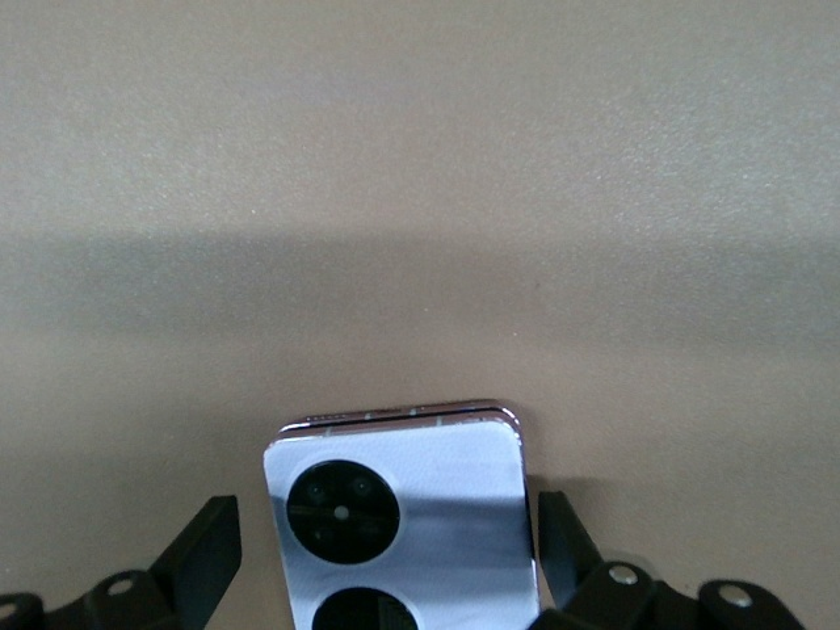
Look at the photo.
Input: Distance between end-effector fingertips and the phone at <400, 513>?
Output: approximately 1.0 inches
